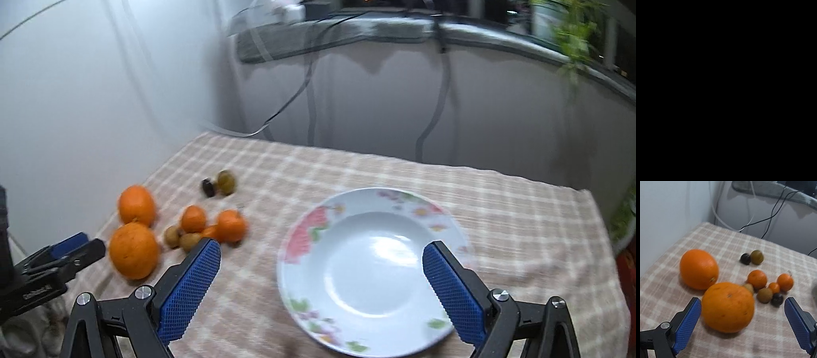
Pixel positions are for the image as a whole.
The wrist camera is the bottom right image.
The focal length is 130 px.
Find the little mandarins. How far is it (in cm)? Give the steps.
Pixel: (757, 279)
Opposite edges: (750, 272), (765, 286)
Span in the image = √((765 - 750)² + (286 - 272)²) = 21 px
Actual span ≈ 4.0 cm
Depth = focal length · actual span / span in the image = 130 · 4.0 / 21 = 24.8 cm
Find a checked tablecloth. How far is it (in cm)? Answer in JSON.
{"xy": [724, 356], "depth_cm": 14.0}
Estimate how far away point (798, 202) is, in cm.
45.5
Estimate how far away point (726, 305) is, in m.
0.149
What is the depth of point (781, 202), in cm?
48.6
